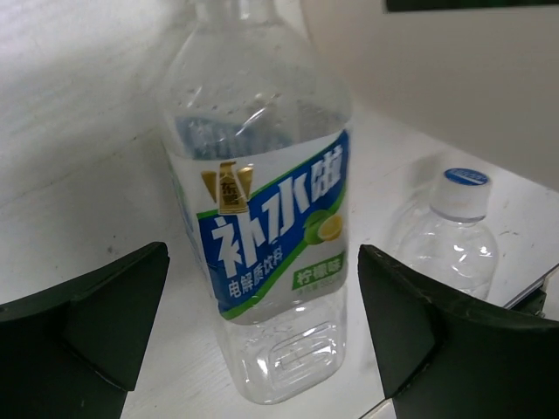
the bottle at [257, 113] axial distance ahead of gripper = 6 millimeters
